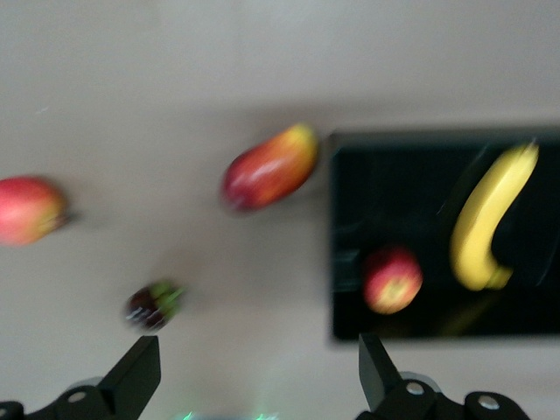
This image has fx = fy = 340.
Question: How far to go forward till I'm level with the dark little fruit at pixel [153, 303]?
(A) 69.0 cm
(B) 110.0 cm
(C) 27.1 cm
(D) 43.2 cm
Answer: C

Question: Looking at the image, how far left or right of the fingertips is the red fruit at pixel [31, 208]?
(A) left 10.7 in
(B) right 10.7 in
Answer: A

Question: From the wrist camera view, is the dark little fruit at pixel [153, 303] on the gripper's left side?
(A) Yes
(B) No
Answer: A

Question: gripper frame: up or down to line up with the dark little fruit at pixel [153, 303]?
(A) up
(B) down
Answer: B

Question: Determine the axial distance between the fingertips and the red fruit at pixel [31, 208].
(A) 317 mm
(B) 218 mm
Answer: B

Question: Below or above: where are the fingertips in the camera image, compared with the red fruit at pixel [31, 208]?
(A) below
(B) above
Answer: A

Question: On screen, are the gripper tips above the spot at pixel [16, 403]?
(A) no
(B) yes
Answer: B

